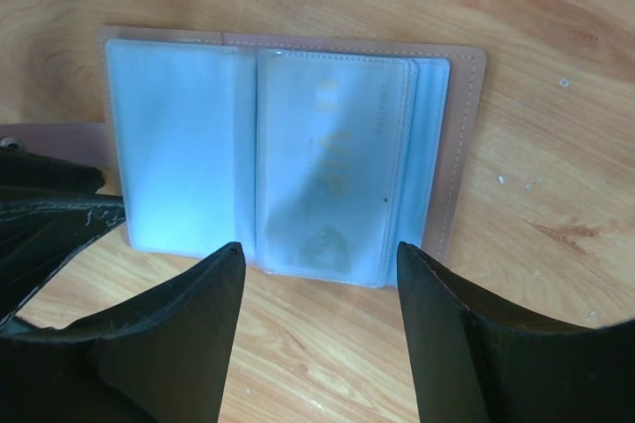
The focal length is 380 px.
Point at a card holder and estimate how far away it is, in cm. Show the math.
Pixel: (278, 136)
Edge pixels: (113, 142), (434, 173)
Size in the image = √((434 - 113)² + (173 - 142)²) = 322 px
Real size ≈ 13.9 cm
Depth = focal length × real size / size in the image = 380 × 13.9 / 322 = 16.4 cm
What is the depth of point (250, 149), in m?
0.162
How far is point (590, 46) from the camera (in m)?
0.130
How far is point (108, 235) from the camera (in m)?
0.203
